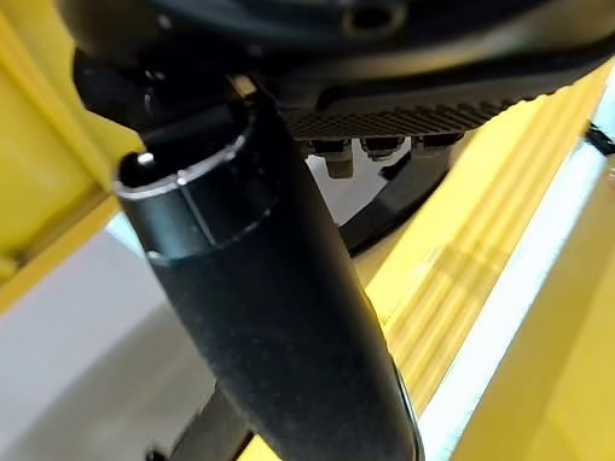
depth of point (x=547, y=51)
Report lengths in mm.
54 millimeters
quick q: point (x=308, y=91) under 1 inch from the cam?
nope
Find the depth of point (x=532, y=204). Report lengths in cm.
25.9 centimeters
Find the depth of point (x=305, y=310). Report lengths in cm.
6.7 centimeters
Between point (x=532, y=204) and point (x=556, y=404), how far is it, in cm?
42.5 centimeters
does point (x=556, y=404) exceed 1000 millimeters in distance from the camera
nope
